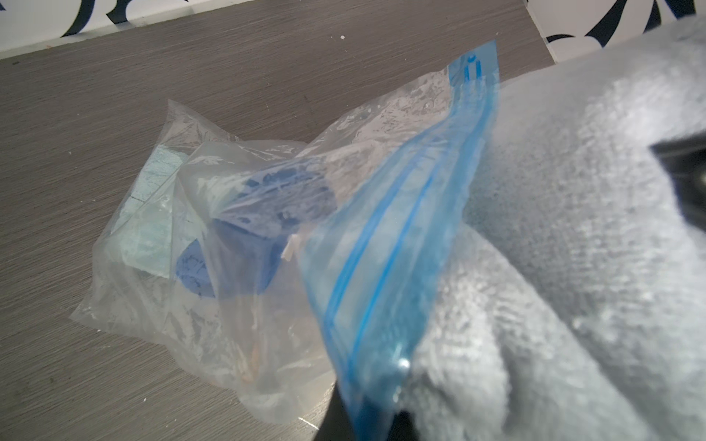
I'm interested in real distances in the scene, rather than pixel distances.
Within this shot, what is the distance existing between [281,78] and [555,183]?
17.22 inches

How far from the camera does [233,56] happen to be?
0.406 meters

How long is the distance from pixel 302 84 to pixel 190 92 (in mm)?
173

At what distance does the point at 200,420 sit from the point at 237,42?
1.725ft

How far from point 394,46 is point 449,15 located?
5.52 inches

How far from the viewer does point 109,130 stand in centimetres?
35.8

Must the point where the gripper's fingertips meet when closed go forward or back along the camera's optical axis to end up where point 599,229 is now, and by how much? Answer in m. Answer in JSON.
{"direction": "back", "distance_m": 0.032}

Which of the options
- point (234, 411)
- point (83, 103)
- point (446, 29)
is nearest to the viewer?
point (234, 411)

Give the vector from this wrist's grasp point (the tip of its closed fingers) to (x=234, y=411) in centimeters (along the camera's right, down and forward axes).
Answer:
(-16.5, 19.5, 23.0)

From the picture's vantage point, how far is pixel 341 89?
1.392 feet

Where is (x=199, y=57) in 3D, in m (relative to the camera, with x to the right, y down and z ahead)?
(-0.259, -0.234, 0.398)

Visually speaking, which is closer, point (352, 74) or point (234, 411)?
point (234, 411)

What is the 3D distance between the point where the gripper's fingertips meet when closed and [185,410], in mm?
368

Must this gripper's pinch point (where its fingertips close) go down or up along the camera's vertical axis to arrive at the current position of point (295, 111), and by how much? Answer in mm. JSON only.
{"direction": "up", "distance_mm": 205}

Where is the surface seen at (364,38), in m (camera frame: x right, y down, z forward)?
(0.008, -0.295, 0.449)

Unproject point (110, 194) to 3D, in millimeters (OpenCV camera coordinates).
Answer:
(-348, -24, 344)

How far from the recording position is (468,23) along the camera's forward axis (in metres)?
0.490

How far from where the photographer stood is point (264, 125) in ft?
1.291

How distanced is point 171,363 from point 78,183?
26.4cm

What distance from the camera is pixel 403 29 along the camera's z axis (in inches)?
18.29

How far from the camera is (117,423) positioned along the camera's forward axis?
1.002 ft

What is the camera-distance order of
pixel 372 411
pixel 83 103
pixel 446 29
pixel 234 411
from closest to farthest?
pixel 372 411 < pixel 234 411 < pixel 83 103 < pixel 446 29

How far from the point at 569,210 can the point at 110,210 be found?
486 mm

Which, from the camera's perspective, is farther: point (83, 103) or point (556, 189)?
point (83, 103)

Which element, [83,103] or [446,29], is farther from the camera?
[446,29]

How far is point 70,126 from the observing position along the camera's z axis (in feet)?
1.154

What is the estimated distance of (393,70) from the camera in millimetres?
446
